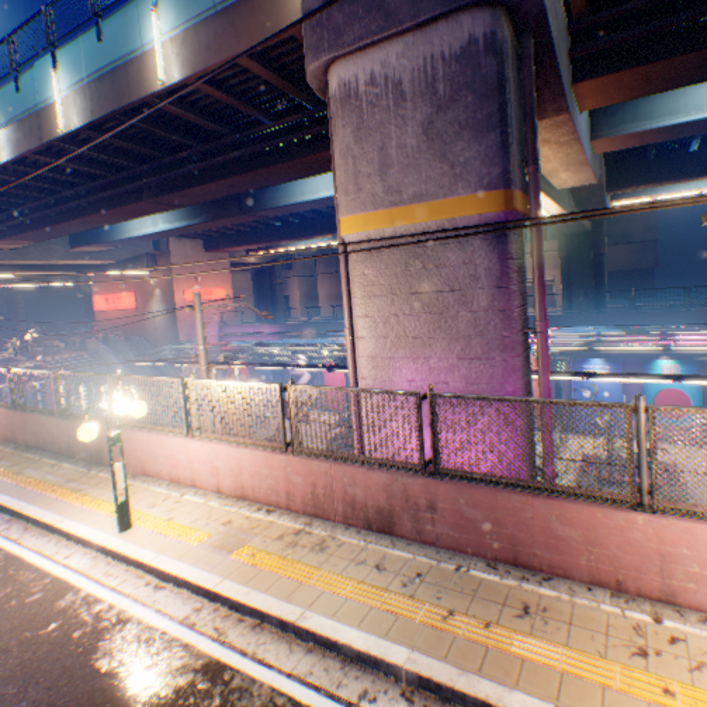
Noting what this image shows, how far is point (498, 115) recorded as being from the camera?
663 centimetres

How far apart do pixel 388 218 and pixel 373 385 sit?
3125 mm

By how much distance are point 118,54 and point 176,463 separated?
36.8 feet

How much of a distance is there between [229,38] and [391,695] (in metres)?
12.3

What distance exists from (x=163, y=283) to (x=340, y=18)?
3460 cm

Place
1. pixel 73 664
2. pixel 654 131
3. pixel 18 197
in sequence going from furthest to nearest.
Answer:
pixel 18 197
pixel 654 131
pixel 73 664

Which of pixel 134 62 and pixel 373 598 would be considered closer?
pixel 373 598

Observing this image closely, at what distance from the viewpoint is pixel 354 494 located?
23.6 feet

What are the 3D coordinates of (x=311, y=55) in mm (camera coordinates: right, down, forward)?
(-785, -5599, 7968)

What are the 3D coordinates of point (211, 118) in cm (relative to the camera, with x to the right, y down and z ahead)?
(-449, -747, 1368)

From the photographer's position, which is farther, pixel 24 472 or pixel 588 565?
pixel 24 472

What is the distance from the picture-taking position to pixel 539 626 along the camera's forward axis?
5.09m

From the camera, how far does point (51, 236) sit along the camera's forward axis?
24663mm

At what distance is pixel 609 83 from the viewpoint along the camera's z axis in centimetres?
947

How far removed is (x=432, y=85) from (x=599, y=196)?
61.5ft

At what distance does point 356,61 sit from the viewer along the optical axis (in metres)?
7.58

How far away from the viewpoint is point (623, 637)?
191 inches

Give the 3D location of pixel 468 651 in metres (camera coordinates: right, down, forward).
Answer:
(1.18, 3.00, 4.85)

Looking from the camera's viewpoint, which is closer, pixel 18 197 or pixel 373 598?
pixel 373 598

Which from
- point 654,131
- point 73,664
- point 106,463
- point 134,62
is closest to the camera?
point 73,664

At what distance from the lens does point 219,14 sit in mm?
9902

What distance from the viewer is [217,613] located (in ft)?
19.8

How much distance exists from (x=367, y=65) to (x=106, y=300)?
42453mm
